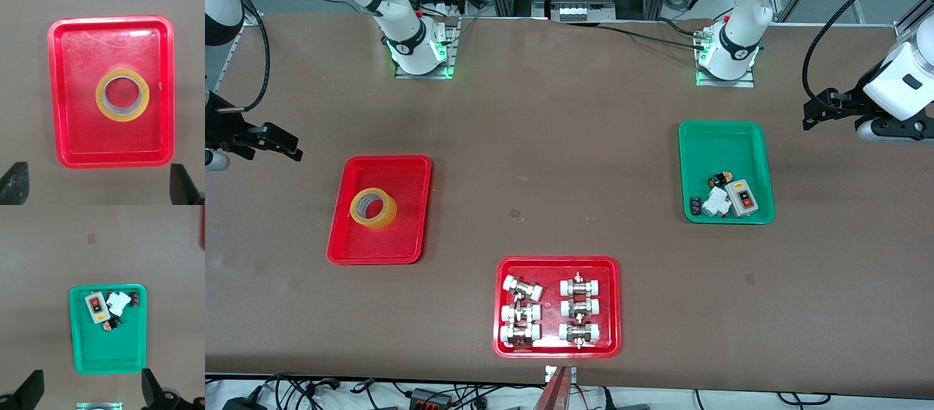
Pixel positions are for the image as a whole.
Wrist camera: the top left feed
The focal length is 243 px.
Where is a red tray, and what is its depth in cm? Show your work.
Position in the image: (110, 34)
Edge pixels: (110, 17), (115, 167)
Size in the image = sqrt((115 - 110)^2 + (167 - 17)^2) = 150 px
True size ≈ 33.3 cm
Depth = focal length * true size / size in the image = 243 * 33.3 / 150 = 53.9 cm
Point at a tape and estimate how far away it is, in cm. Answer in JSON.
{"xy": [123, 95], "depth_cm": 55.4}
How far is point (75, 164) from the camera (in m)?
0.547
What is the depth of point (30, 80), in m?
0.553
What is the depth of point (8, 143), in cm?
57.4
